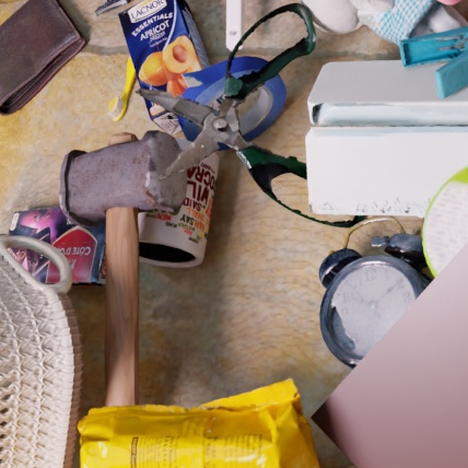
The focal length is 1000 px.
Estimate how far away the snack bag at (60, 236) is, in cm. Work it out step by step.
Edges: (8, 234), (104, 234)
Actual size parallel to the image plane ~ 8.7 cm
Size in the image = 104 - 8 = 96 px
Depth = focal length * actual size / size in the image = 1000 * 8.7 / 96 = 90.6 cm
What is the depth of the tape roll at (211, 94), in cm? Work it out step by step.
Edges: (182, 96), (286, 96)
Actual size parallel to the image plane ~ 8.7 cm
Size in the image = 286 - 182 = 104 px
Depth = focal length * actual size / size in the image = 1000 * 8.7 / 104 = 83.7 cm
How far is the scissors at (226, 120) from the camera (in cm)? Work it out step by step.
Edges: (281, 6), (336, 227)
Actual size parallel to the image plane ~ 17.9 cm
Size in the image = sqrt((336 - 281)**2 + (227 - 6)**2) = 228 px
Depth = focal length * actual size / size in the image = 1000 * 17.9 / 228 = 78.5 cm
